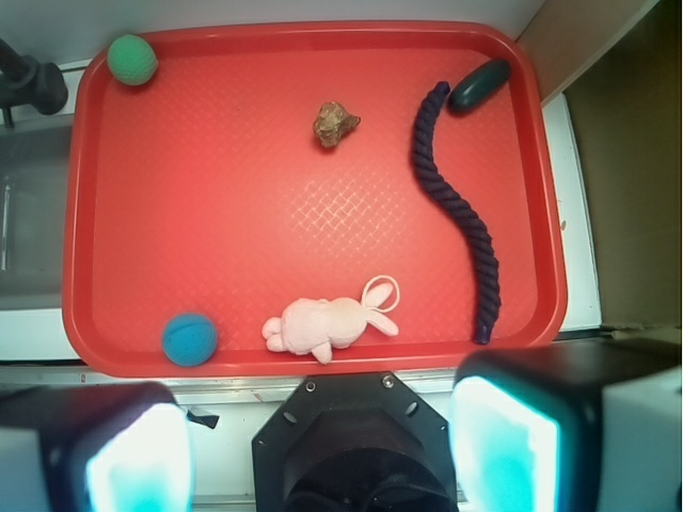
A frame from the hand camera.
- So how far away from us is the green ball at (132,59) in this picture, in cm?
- 28.6 cm or so.
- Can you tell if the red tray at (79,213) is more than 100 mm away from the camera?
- Yes.
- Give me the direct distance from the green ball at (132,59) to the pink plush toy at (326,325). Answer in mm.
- Estimated: 277 mm.
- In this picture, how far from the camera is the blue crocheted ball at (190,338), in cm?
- Roughly 25.3 cm.
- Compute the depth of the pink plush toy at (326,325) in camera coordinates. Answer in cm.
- About 25.5 cm.
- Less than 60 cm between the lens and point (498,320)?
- Yes.
